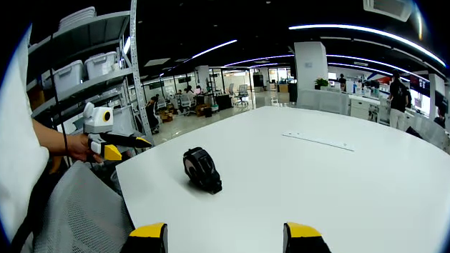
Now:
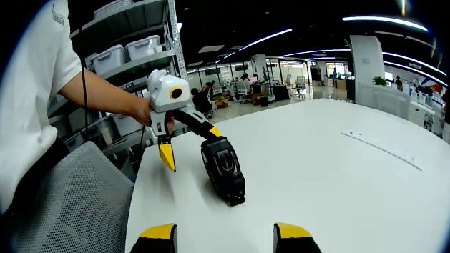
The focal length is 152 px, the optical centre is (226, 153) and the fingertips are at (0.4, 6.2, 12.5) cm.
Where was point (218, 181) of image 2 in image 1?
[202, 178]
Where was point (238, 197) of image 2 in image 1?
[218, 187]
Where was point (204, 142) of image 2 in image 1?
[187, 152]
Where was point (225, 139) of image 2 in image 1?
[201, 149]
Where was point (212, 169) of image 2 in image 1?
[197, 170]
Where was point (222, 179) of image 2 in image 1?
[205, 176]
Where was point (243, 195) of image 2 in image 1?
[220, 185]
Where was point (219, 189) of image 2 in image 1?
[203, 183]
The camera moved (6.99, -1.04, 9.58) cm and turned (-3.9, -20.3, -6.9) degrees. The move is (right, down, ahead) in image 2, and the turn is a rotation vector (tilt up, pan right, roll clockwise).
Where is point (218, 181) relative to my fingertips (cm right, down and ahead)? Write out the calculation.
In image 1: (202, 178)
Lens distortion: small
With the camera's turn undone = (202, 178) rotated by (3.9, 20.3, 6.9) degrees = (254, 168)
Shift in x = 254 - 218 = 36 px
Pixels from centre = 254 - 226 = 28 px
Depth = (focal length × move right - pixels from centre × move ahead) / shift = (152 × 6.99 - 28 × 9.58) / 36 = (1062.48 - 268.24) / 36 = 794.24 / 36 = 22.1 cm
Right of the camera = (x - centre x) × depth / focal length = (218 - 226) × 22.1 / 152 = -1.2 cm
Down from the camera = (y - centre y) × depth / focal length = (181 - 153) × 22.1 / 152 = 4.1 cm
From the fingertips = (right, down, depth) - fingertips = (-1.2, 4.1, 22.1) - (0.4, 6.2, 12.5) = (-1.6, -2.1, 9.6) cm
Would closing now pinch that exact spot? no
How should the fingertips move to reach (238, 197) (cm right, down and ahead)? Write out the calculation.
In image 1: (218, 187)
Lens distortion: small
With the camera's turn undone = (218, 187) rotated by (3.9, 20.3, 6.9) degrees = (269, 179)
Shift in x = 269 - 238 = 31 px
Pixels from centre = 269 - 226 = 43 px
Depth = (focal length × move right - pixels from centre × move ahead) / shift = (152 × 6.99 - 43 × 9.58) / 31 = (1062.48 - 411.94) / 31 = 650.54 / 31 = 21.0 cm
Right of the camera ≈ 1.8 cm
Down from the camera ≈ 6.3 cm
From the fingertips = (right, down, depth) - fingertips = (1.8, 6.3, 21.0) - (0.4, 6.2, 12.5) = (1.4, 0.1, 8.5) cm
Would closing now pinch that exact spot? no
